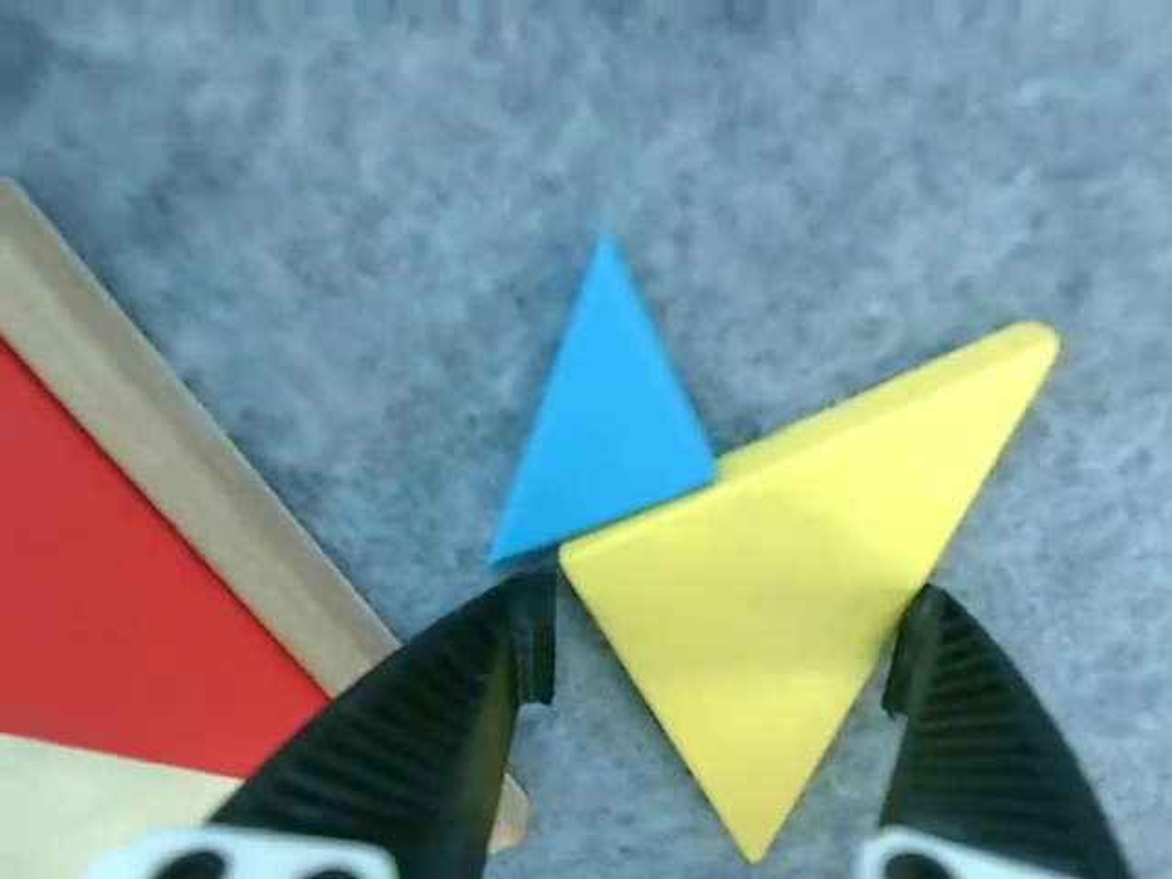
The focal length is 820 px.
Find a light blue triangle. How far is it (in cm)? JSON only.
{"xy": [605, 423], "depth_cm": 10.5}
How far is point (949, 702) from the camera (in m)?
0.095
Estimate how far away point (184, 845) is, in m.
0.070
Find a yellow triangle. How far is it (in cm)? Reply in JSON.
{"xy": [790, 586], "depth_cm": 11.1}
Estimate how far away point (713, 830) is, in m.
0.144
